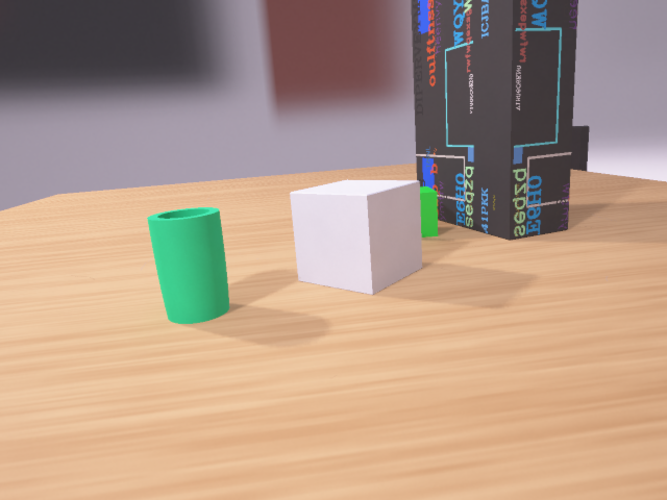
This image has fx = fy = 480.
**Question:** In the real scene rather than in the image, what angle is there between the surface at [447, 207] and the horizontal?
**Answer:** 90°.

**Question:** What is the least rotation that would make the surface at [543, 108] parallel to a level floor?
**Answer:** 90°.

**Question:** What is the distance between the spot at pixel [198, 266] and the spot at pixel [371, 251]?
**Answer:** 9 cm.

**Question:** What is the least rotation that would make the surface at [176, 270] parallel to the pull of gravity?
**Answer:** 1°.

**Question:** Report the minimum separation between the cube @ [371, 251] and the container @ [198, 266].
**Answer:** 5 cm.

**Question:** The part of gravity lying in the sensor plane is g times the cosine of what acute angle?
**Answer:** 14°.

